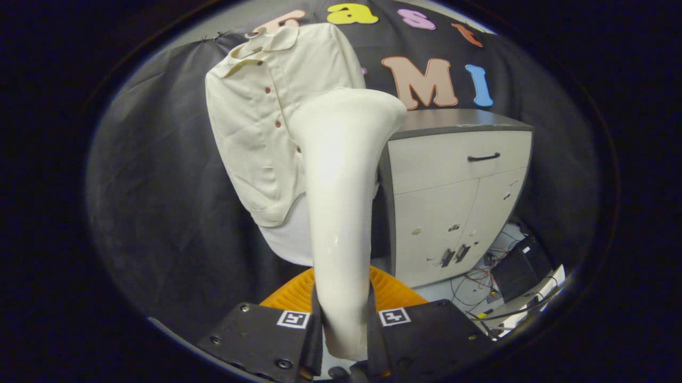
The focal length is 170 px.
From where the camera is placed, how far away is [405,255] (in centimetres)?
56.6

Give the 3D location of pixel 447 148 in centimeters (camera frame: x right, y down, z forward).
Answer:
(21.6, -12.3, 31.1)

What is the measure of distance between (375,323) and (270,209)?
0.433m

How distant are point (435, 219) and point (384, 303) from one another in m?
0.434

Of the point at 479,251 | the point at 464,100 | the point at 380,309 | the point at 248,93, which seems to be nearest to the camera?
the point at 380,309

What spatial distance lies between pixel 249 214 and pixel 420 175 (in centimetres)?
62.2

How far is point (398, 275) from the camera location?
2.253 feet

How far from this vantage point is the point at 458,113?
15.83 inches

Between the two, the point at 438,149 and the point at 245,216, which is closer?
the point at 438,149

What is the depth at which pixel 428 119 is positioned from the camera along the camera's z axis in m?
0.363

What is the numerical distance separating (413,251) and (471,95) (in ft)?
2.860

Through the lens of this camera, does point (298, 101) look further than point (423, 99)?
No

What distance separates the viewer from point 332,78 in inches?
10.51

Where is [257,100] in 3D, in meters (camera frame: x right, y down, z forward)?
(-0.199, -0.254, 0.297)

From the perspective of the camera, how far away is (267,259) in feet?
2.235

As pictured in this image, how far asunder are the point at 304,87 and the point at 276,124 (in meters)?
0.112

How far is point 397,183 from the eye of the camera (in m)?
0.370

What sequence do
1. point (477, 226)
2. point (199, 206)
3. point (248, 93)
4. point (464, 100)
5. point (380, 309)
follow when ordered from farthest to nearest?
point (464, 100)
point (477, 226)
point (199, 206)
point (248, 93)
point (380, 309)

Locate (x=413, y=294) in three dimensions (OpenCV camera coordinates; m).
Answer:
(0.043, 0.070, 0.089)

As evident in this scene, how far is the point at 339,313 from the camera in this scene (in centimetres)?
8.3

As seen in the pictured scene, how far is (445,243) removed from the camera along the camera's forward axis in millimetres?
537

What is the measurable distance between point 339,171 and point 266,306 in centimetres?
9.7

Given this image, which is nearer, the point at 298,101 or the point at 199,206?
the point at 298,101
